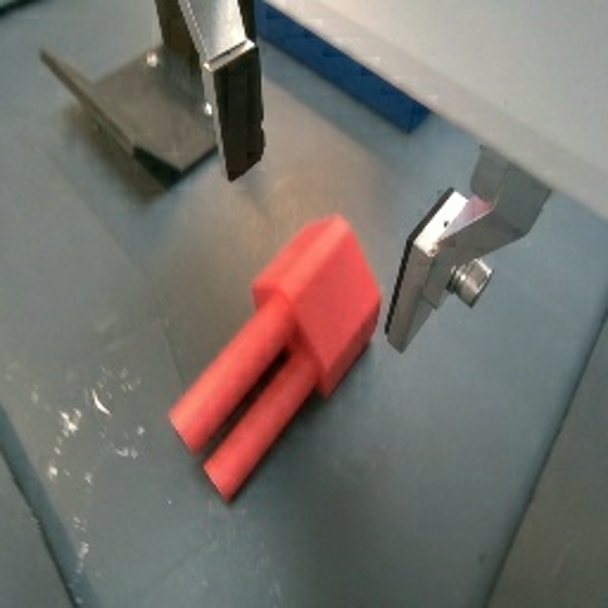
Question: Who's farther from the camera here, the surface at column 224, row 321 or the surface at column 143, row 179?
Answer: surface at column 143, row 179

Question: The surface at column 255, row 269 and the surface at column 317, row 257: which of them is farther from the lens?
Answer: surface at column 255, row 269

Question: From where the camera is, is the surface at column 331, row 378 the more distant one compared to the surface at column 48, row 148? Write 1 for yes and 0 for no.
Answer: 0

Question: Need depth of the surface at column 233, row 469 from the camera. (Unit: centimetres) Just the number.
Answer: 16.0

